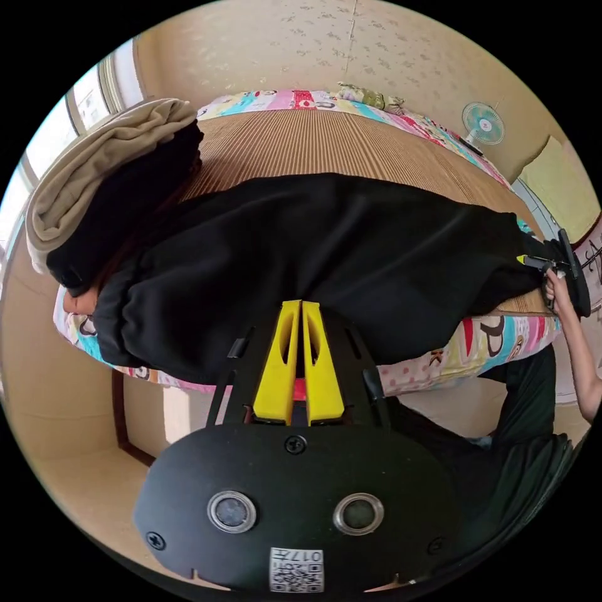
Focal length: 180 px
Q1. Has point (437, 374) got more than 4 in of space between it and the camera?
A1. Yes.

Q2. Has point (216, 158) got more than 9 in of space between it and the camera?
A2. Yes.

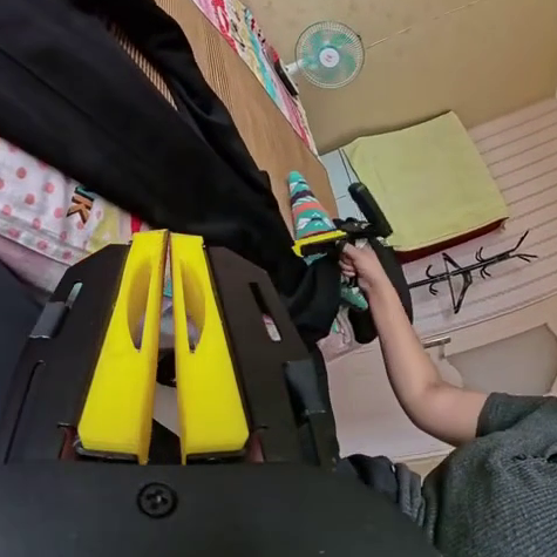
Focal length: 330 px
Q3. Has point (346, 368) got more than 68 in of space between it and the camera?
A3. Yes.

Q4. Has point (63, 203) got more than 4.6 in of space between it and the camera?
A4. Yes.

